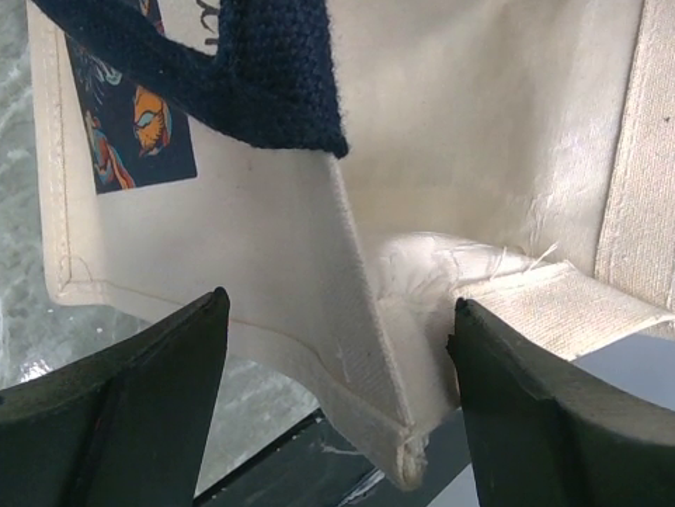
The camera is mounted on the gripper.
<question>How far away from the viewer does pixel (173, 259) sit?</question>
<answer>Approximately 21.0 centimeters</answer>
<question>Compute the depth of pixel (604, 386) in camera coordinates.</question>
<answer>Approximately 8.5 centimeters</answer>
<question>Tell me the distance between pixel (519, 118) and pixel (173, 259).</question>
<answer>Approximately 15.3 centimeters</answer>
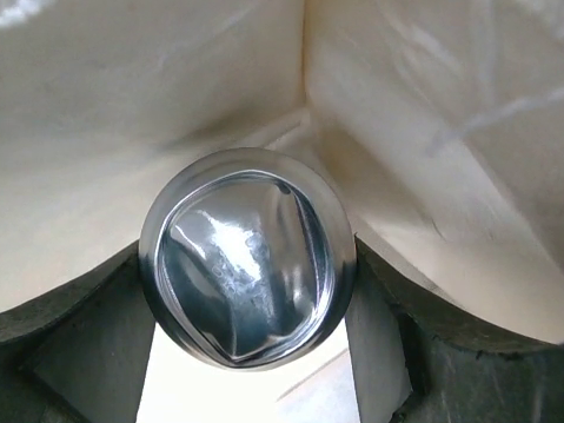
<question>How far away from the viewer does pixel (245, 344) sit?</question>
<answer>Approximately 11.5 centimeters</answer>
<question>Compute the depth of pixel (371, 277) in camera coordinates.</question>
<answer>Approximately 10.6 centimeters</answer>
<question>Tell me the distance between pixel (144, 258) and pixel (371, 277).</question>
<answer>Approximately 5.6 centimeters</answer>
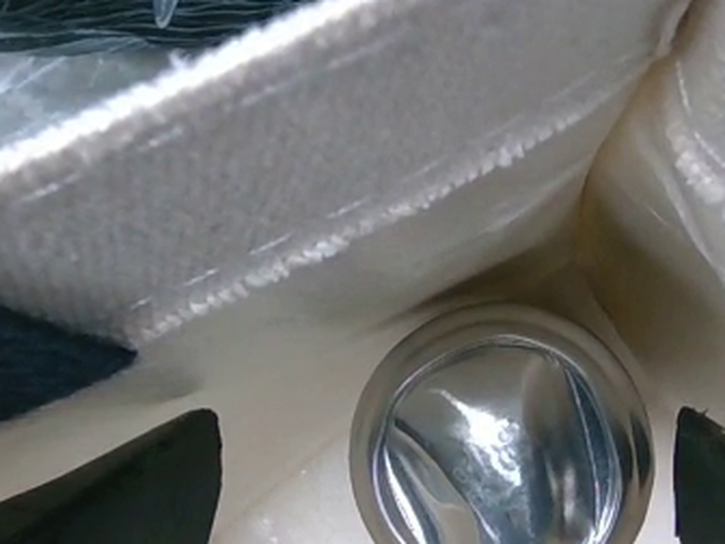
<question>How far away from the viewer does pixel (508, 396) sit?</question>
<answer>Approximately 14.5 centimeters</answer>
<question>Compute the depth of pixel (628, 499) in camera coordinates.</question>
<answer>Approximately 14.2 centimeters</answer>
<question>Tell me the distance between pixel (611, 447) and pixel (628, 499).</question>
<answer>Approximately 1.0 centimeters</answer>
